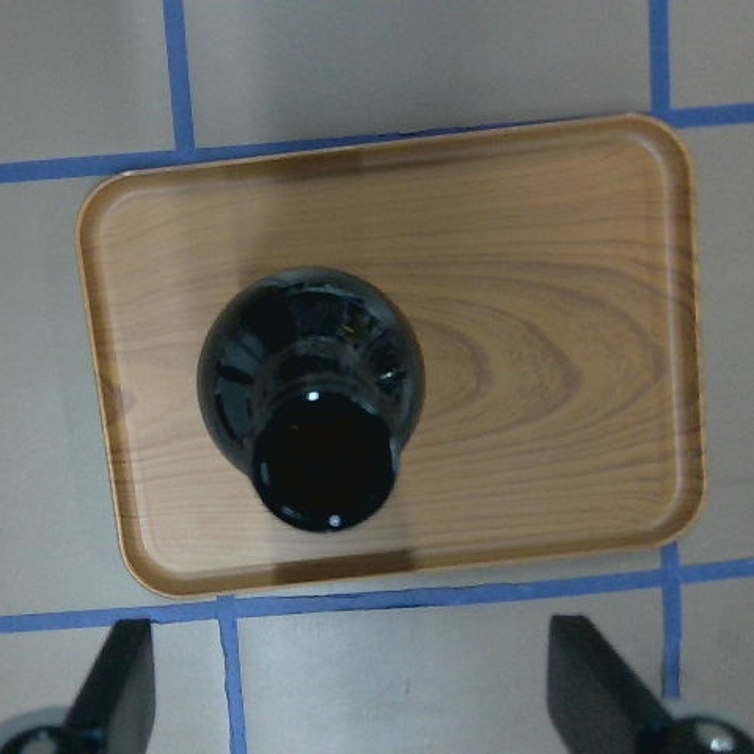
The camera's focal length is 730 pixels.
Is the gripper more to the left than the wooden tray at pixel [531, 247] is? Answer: Yes
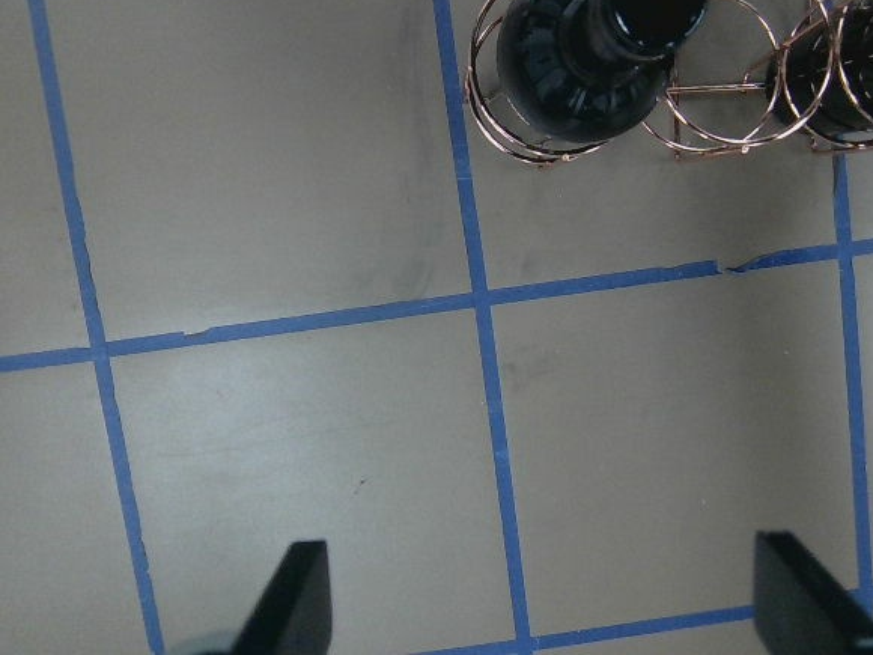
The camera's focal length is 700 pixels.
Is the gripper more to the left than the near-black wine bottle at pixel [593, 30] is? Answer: Yes
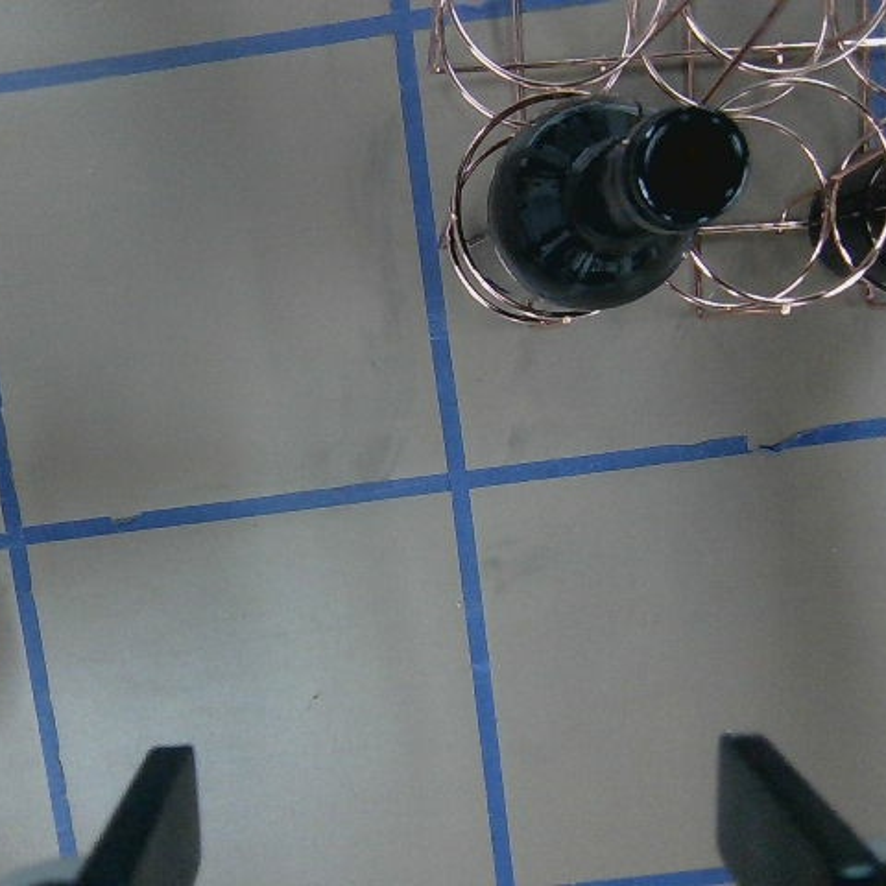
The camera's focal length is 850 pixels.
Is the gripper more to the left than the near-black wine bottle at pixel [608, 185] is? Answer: Yes
